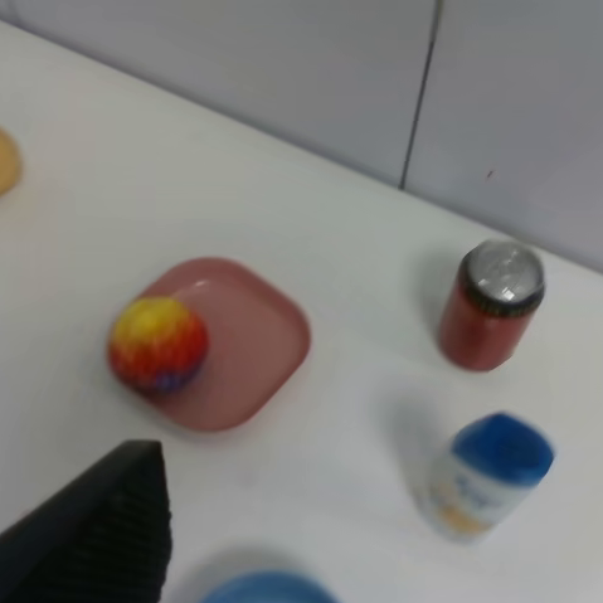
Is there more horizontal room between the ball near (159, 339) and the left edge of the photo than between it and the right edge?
no

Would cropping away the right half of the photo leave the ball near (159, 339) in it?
yes

